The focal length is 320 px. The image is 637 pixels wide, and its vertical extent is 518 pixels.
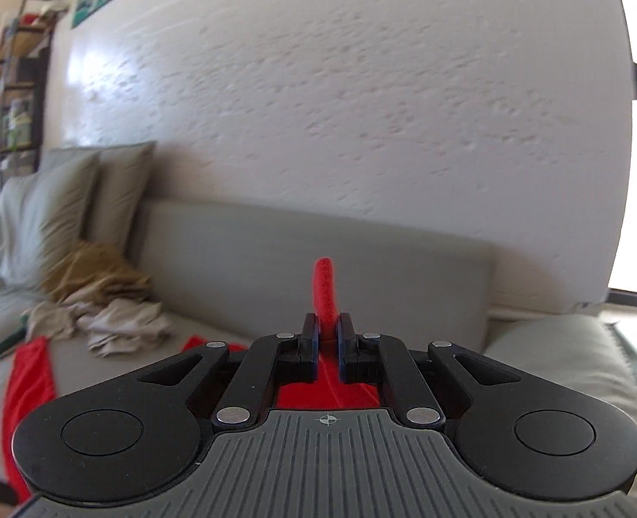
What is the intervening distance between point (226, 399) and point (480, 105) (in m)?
0.671

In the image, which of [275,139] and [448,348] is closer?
[448,348]

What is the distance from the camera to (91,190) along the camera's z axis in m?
0.732

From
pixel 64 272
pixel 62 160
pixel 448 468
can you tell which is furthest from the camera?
pixel 62 160

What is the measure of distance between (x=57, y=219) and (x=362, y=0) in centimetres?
94.5

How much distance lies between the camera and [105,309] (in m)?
0.568

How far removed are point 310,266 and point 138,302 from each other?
0.433m

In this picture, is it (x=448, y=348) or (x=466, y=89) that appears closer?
(x=448, y=348)

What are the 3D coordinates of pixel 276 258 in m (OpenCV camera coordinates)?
(-0.084, -0.002, 0.655)

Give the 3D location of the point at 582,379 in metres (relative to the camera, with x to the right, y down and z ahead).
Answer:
(0.387, 0.182, 0.333)

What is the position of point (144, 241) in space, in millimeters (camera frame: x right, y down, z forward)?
(-477, -45, 795)

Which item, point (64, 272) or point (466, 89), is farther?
point (64, 272)

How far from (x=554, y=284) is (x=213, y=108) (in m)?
0.931

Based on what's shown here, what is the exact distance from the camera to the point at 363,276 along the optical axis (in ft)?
1.937

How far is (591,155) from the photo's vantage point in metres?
0.465

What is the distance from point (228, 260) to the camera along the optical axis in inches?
27.25

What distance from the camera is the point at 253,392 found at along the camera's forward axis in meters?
0.068

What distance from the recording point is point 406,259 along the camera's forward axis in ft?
1.871

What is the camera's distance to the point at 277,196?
0.757 m

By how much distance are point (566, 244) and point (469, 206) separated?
24.1cm

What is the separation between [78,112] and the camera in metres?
0.994

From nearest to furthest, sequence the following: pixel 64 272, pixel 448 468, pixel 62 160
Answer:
pixel 448 468
pixel 64 272
pixel 62 160

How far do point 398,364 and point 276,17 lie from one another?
2.733 feet
